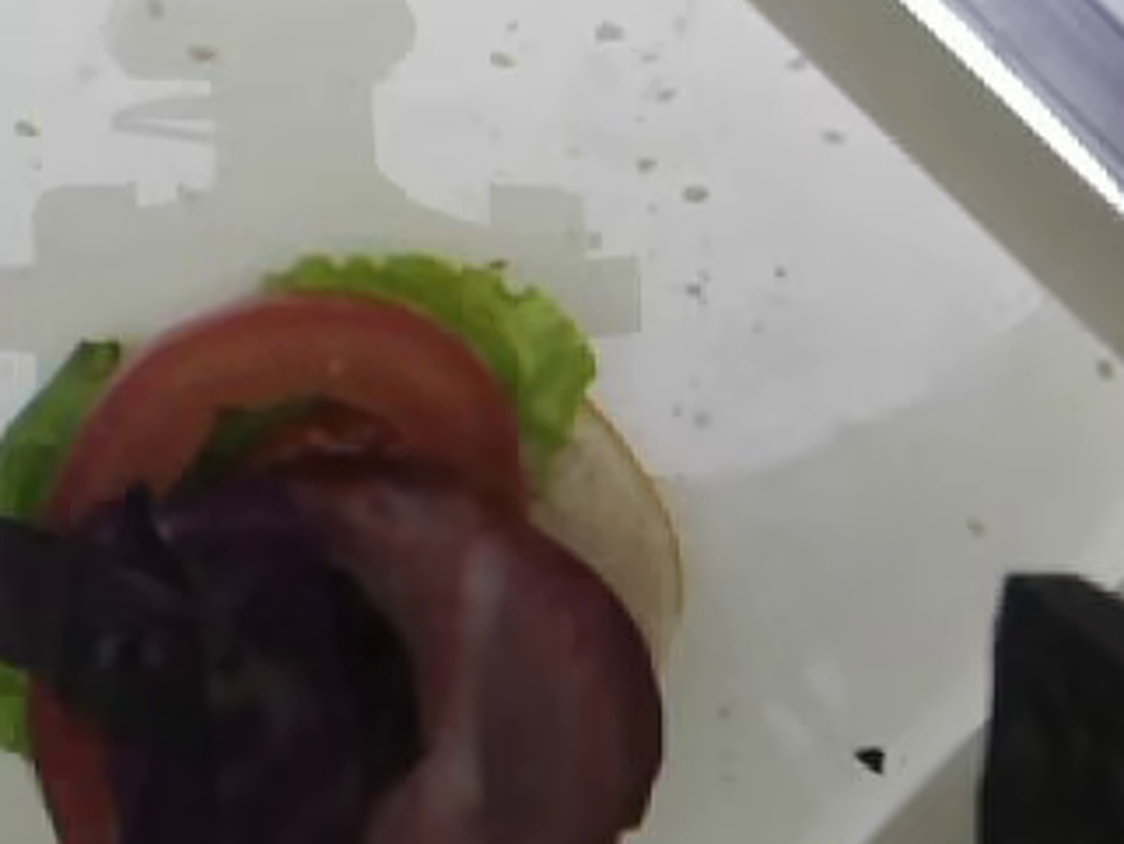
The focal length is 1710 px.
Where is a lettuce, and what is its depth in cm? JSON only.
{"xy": [519, 334], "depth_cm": 21.2}
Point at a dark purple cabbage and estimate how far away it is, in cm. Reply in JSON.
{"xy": [190, 625], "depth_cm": 17.9}
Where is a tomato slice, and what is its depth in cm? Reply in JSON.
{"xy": [372, 355], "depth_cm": 20.4}
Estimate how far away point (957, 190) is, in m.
0.23
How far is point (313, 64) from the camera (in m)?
0.22
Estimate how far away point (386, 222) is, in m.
0.23
